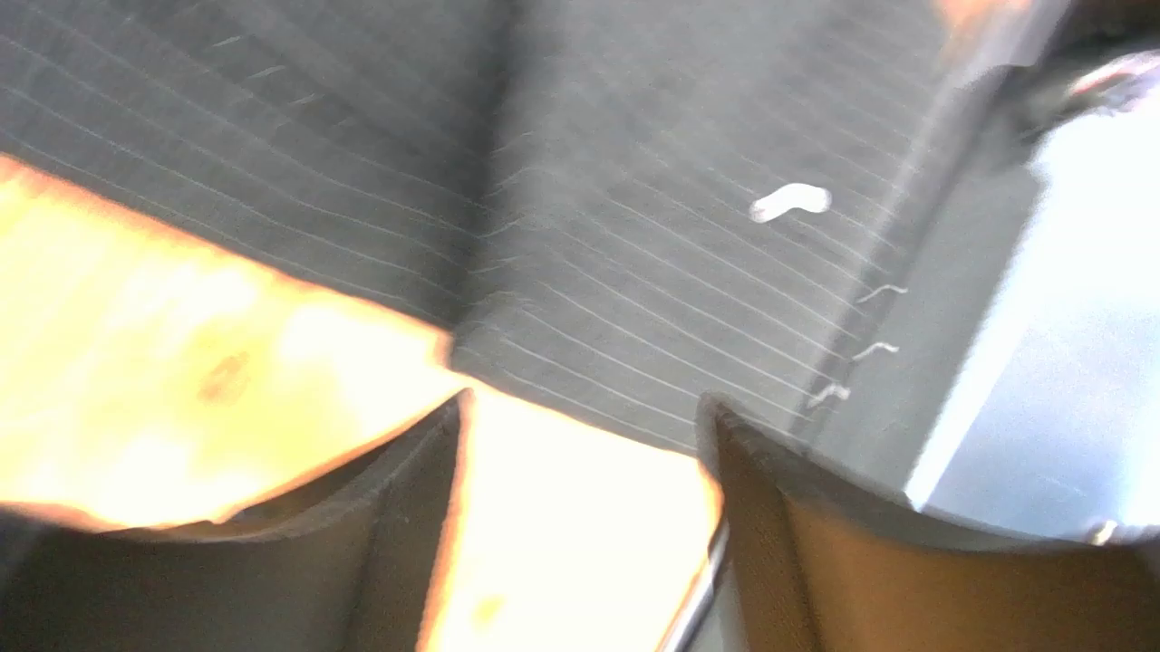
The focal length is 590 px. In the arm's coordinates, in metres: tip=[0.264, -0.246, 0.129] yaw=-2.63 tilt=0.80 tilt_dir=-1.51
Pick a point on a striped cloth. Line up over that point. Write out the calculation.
Striped cloth: at (641, 286)
Where the gripper would land: (471, 329)
Gap right in the image: about 0.086 m
Gap up in the image: about 0.017 m
Image right, in the arm's axes = (cos(yaw), sin(yaw)) = (cos(-2.63), sin(-2.63)) = (-0.872, -0.490)
Image up, in the arm's axes = (-sin(yaw), cos(yaw)) = (0.490, -0.872)
Move = gap right * image right + gap up * image up = 0.086 * (-0.872, -0.490) + 0.017 * (0.490, -0.872) = (-0.067, -0.057) m
Goal = tip + move = (0.264, -0.246) + (-0.067, -0.057) = (0.197, -0.303) m
Distance to move = sqrt((-0.067)^2 + (-0.057)^2) = 0.088 m
Lined up to begin with (within 0.02 m)? 0.088 >= 0.02, so no
